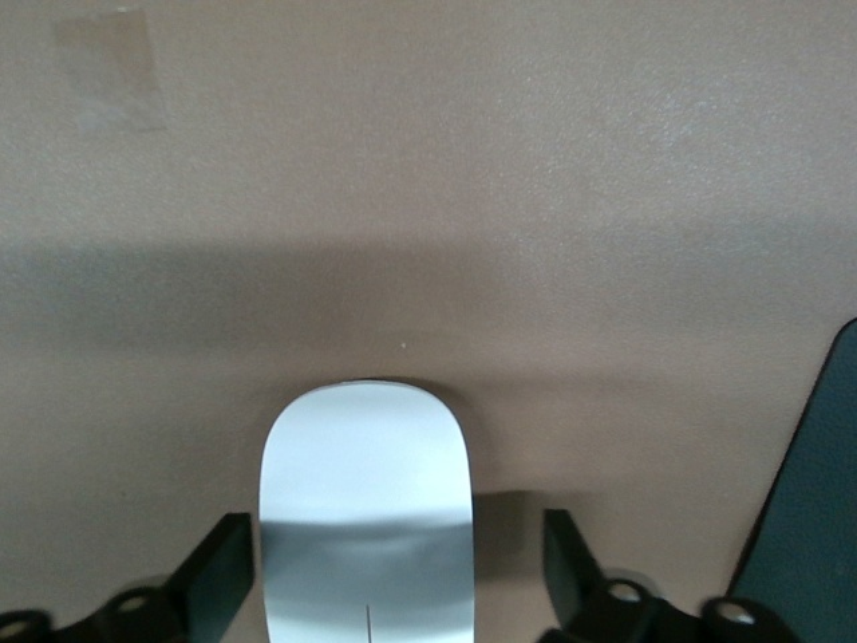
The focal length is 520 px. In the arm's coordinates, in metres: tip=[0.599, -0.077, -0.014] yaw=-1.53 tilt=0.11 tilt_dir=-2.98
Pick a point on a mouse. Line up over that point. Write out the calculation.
Mouse: at (366, 516)
Spot straight below the gripper: (400, 523)
Offset right in the picture ≈ -0.007 m
Offset up in the picture ≈ 0.015 m
Picture right, in the arm's axes = (cos(yaw), sin(yaw)) = (cos(-1.53), sin(-1.53)) = (0.041, -0.999)
Picture up, in the arm's axes = (-sin(yaw), cos(yaw)) = (0.999, 0.041)
Move = offset right * picture right + offset up * picture up = -0.007 * (0.041, -0.999) + 0.015 * (0.999, 0.041) = (0.015, 0.008) m
Goal = tip + move = (0.599, -0.077) + (0.015, 0.008) = (0.614, -0.069) m
Length of the move = sqrt(0.015^2 + 0.008^2) = 0.017 m
Already lined up (within 0.02 m)? 0.017 < 0.02, so yes
